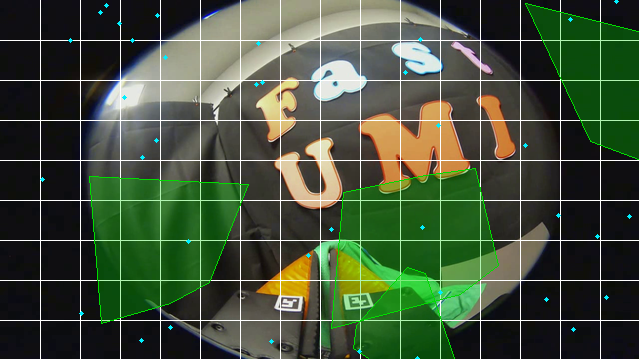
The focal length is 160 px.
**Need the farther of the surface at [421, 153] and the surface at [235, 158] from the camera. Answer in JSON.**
{"answer": "surface at [235, 158]"}

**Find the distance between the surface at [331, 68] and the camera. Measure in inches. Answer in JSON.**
{"answer_in": 22.1}

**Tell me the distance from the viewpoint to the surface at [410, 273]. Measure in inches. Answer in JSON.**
{"answer_in": 23.6}

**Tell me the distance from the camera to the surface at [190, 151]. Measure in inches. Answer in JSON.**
{"answer_in": 24.9}

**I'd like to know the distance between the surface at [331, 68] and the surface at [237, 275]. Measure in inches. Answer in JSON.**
{"answer_in": 50.7}

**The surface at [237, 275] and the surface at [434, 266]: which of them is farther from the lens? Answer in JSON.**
{"answer": "surface at [237, 275]"}

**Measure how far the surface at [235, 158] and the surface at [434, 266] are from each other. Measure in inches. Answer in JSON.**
{"answer_in": 49.9}

